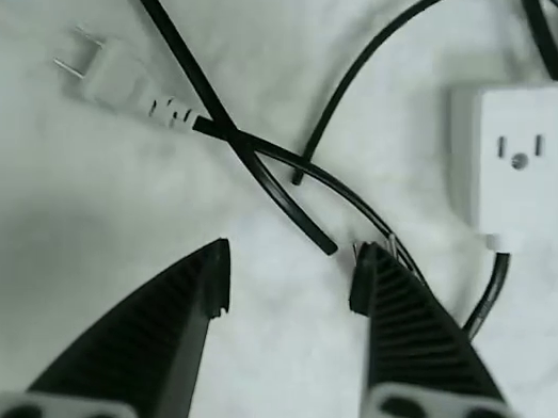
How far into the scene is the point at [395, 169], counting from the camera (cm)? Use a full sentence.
The z-distance from the camera to the point at [395, 169] is 17.7 cm.
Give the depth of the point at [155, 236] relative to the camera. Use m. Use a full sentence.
Measured from the camera, the point at [155, 236] is 0.177 m away.
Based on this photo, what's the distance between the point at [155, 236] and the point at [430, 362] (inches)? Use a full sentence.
The segment joining the point at [155, 236] and the point at [430, 362] has a length of 4.5 in.
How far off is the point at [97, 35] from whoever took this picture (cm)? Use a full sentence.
The distance from the camera to the point at [97, 35] is 16.2 cm.
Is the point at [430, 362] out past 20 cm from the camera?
nope
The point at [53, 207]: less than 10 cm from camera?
nope
